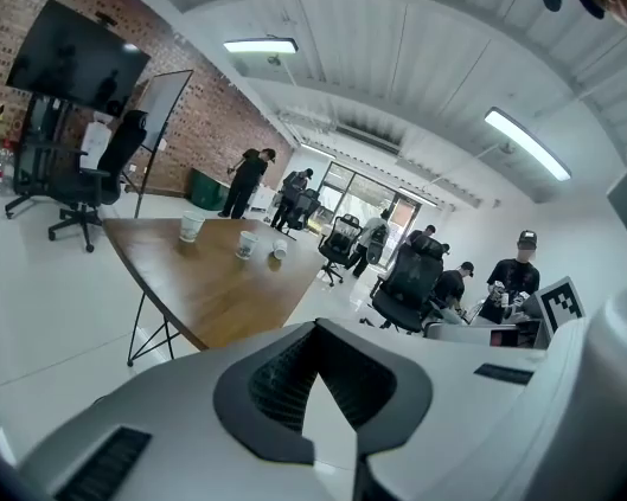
**Question:** Estimate how far from the lens the cups at x=248, y=244 is. Reply in plain English.
**Answer:** From the viewpoint of this photo, the cups at x=248, y=244 are 0.64m away.

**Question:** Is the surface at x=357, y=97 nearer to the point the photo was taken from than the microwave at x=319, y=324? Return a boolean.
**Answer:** I can't tell, because I don't see any microwave.

**Question:** What's the depth to the surface at x=298, y=268? Reply in plain English.
**Answer:** Looking through the camera, the surface at x=298, y=268 is about 0.84m away.

